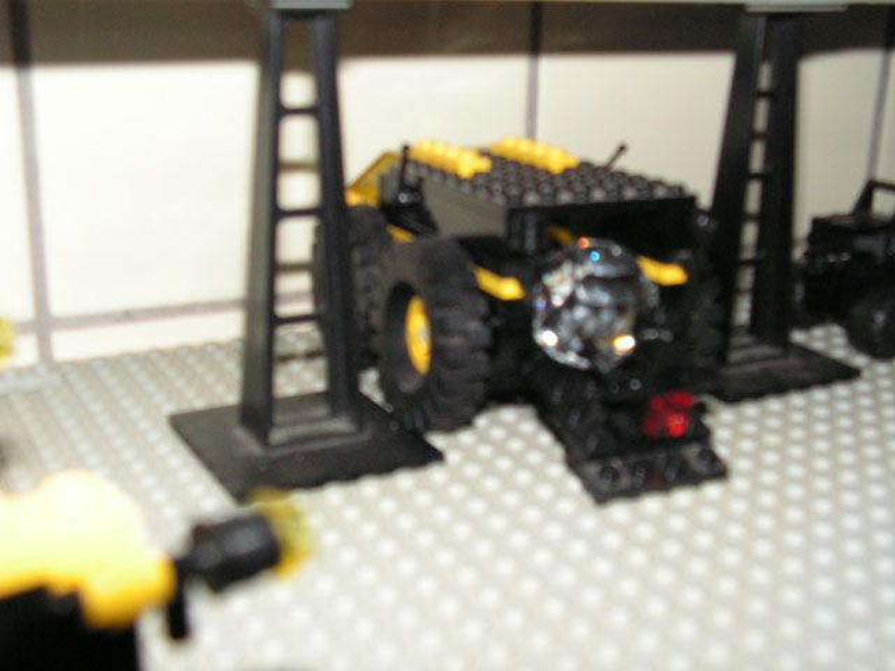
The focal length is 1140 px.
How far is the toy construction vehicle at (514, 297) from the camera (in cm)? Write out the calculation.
Endpoints: (354, 319), (716, 319)
True size ≈ 9.2 cm
Size in the image = 716 - 354 = 362 px
Depth = focal length × true size / size in the image = 1140 × 9.2 / 362 = 29.0 cm
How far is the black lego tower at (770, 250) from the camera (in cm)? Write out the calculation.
Endpoints: (745, 9), (806, 387)
True size ≈ 10.4 cm
Size in the image = √((806 - 745)² + (387 - 9)²) = 383 px
Depth = focal length × true size / size in the image = 1140 × 10.4 / 383 = 31.0 cm
